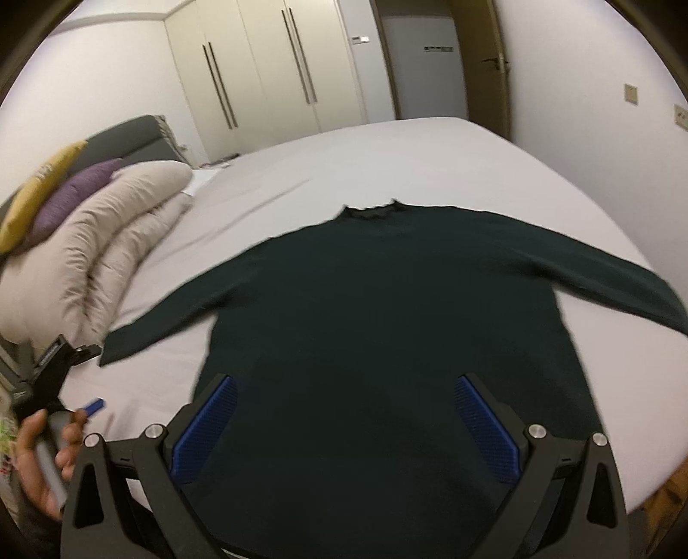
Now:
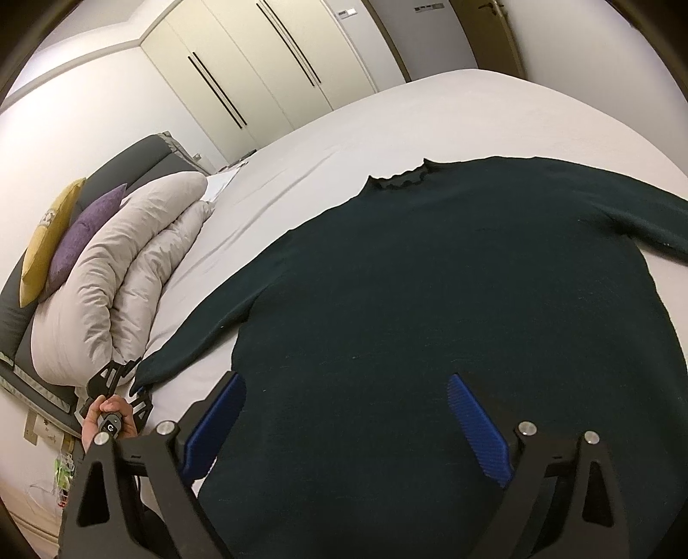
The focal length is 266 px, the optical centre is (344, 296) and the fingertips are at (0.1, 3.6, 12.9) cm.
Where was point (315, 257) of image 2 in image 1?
[291, 264]
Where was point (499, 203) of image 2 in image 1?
[444, 243]
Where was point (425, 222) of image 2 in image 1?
[384, 250]
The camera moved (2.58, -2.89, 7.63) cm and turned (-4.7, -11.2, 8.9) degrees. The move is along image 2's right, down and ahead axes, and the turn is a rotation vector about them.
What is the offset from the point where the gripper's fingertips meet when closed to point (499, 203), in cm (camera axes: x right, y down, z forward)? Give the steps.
In image 1: (444, 243)
Lens distortion: too large to triangulate
Depth by eye: about 24.3 cm
Right of the camera: about 16.9 cm
Down from the camera: about -10.2 cm
From the fingertips = (right, down, depth) - fingertips = (16.9, -10.2, 24.3) - (0.1, 3.6, 12.9) = (16.8, -13.8, 11.4) cm
Between the fingers? no
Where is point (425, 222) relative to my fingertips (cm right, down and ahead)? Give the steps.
In image 1: (384, 250)
Lens distortion: small
Without the rotation = (384, 250) rotated by (4.7, 11.2, -8.9) degrees = (431, 214)
Parallax in y = 214 - 222 = -8 px, too small to triangulate
Depth by eye: about 28.9 cm
Right of the camera: about 9.4 cm
Down from the camera: about -8.6 cm
From the fingertips = (right, down, depth) - fingertips = (9.4, -8.6, 28.9) - (0.1, 3.6, 12.9) = (9.3, -12.2, 16.0) cm
Between the fingers? no
